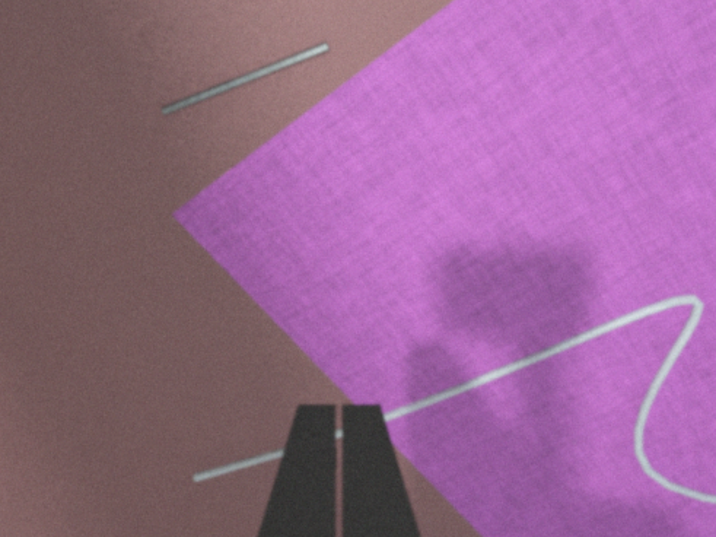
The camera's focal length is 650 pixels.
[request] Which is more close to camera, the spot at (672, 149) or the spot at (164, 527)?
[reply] The spot at (672, 149)
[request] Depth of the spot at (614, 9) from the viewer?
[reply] 230 mm
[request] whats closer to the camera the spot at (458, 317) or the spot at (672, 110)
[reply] The spot at (672, 110)
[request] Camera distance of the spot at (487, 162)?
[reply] 259 mm
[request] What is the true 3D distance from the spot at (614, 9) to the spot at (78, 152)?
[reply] 210 mm
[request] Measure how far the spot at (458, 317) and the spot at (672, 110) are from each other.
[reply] 120 mm
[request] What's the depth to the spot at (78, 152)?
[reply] 258 mm
